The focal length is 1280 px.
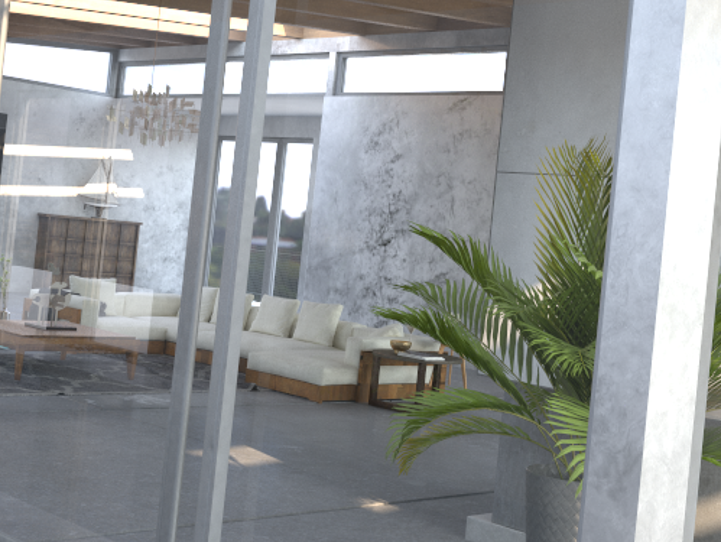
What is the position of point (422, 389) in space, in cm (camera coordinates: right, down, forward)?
(18, 33, 364)

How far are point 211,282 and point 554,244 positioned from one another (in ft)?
4.45

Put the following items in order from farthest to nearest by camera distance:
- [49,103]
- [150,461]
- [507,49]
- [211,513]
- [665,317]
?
1. [49,103]
2. [150,461]
3. [211,513]
4. [507,49]
5. [665,317]

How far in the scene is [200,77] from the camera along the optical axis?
4351 millimetres

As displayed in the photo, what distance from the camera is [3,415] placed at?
5.18 meters

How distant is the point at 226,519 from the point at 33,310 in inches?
52.5

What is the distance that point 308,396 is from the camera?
3.99 m

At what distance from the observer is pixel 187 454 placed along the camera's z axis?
4284 millimetres

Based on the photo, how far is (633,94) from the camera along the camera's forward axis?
9.99 ft

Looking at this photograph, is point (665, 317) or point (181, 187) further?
point (181, 187)

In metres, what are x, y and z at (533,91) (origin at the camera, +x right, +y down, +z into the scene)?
(0.46, -0.48, 3.39)

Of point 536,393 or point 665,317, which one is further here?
point 536,393

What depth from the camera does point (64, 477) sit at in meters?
4.82

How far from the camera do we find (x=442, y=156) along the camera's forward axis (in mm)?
3626

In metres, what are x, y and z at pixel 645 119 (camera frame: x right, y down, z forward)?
(0.68, -0.36, 3.02)

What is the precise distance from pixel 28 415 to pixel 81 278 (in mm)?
624

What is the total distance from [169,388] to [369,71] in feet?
4.27

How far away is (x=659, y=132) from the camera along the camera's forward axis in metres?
2.99

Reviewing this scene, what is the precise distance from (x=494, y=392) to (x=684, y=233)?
0.72 meters

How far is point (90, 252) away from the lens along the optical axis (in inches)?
188

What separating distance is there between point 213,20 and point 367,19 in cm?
68

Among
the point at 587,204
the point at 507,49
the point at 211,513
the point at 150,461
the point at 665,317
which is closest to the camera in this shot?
the point at 665,317
